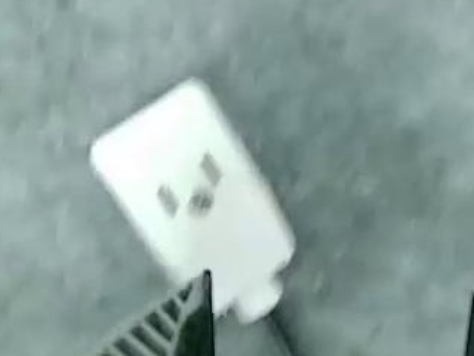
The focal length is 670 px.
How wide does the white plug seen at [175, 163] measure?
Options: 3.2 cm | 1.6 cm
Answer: 3.2 cm
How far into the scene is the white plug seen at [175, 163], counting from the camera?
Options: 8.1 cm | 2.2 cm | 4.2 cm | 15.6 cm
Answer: 15.6 cm
